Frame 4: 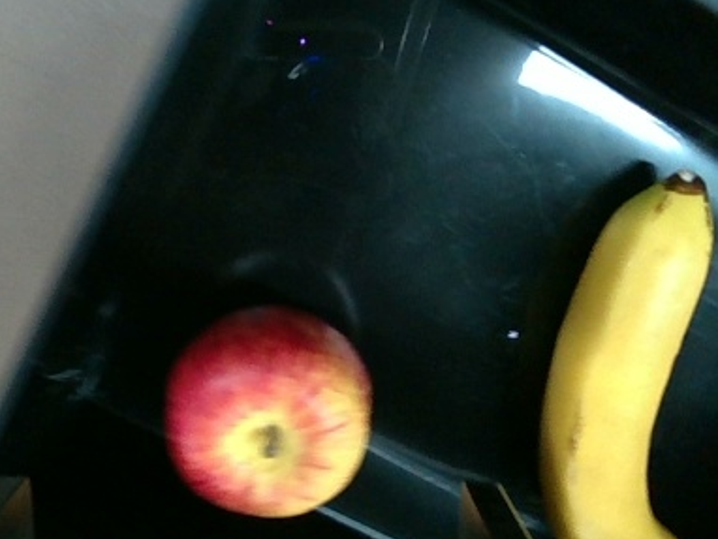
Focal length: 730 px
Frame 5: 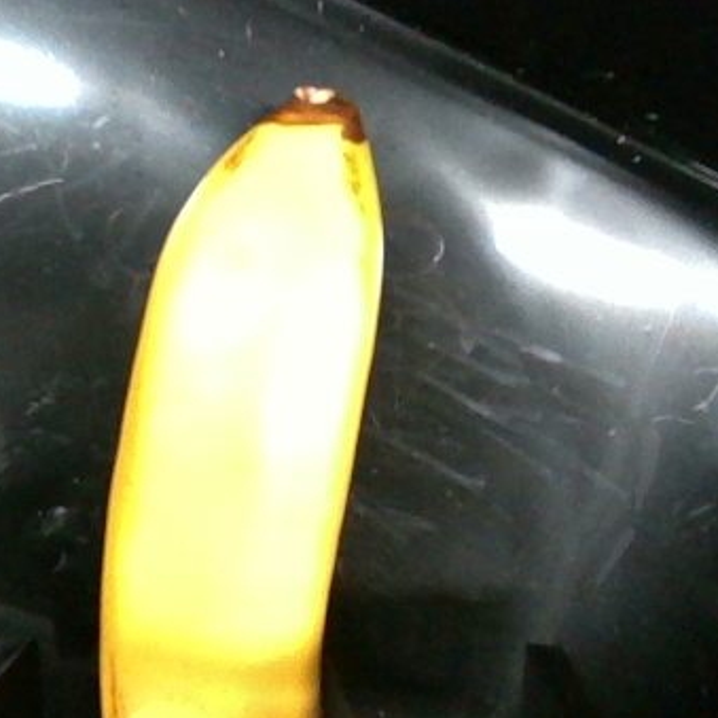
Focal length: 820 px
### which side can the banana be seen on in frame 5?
left

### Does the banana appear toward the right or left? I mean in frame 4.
right

